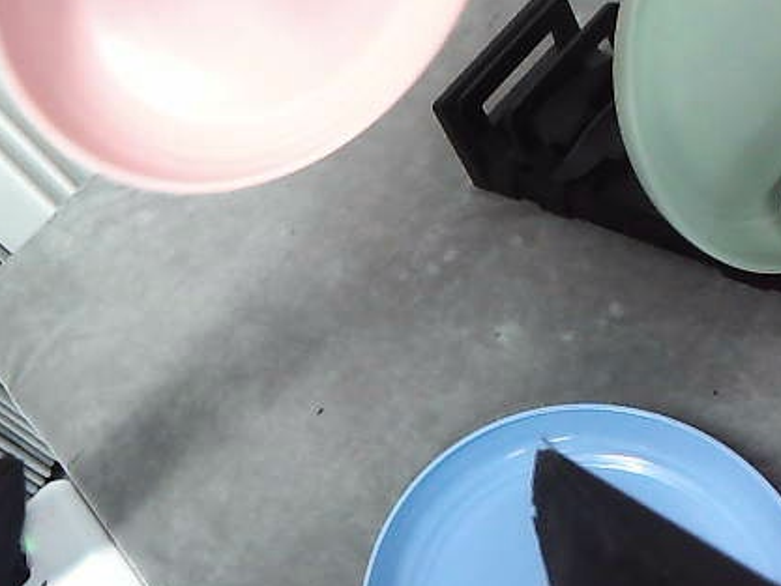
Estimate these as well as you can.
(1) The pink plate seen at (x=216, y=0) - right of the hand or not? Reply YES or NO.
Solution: NO
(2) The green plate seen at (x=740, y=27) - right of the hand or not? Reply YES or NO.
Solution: YES
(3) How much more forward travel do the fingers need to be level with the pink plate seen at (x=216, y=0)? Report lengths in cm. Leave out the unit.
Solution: 24.3
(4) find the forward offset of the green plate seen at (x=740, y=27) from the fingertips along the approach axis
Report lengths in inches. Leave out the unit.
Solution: 12.2
